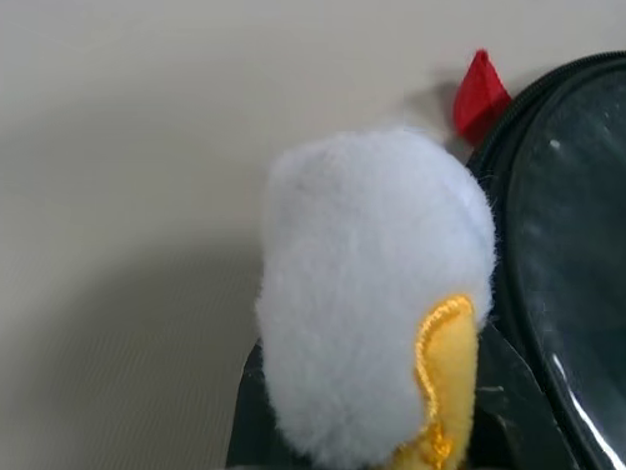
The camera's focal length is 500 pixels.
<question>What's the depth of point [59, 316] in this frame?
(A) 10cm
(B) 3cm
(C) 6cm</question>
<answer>(A)</answer>
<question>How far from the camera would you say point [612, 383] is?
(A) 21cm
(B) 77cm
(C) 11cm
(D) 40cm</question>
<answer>(C)</answer>
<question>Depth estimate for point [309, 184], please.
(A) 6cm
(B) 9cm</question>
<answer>(A)</answer>
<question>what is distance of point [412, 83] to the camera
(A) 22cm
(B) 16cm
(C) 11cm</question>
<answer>(B)</answer>
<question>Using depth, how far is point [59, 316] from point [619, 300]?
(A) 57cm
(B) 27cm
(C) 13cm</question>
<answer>(C)</answer>
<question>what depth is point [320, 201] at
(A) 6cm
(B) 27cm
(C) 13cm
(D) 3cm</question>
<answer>(A)</answer>
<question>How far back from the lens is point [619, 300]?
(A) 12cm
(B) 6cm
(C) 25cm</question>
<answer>(A)</answer>
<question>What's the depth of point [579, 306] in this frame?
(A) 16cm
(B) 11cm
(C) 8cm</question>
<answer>(B)</answer>
